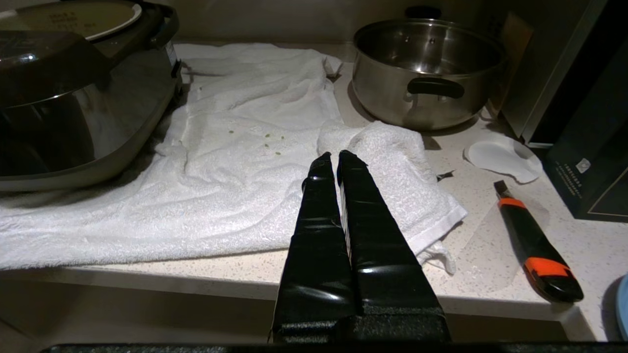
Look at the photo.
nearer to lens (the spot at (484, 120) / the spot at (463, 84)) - the spot at (463, 84)
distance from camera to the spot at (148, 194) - 40.9 cm
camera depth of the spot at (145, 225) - 38.2 cm
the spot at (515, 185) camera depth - 44.6 cm
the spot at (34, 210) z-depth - 39.9 cm
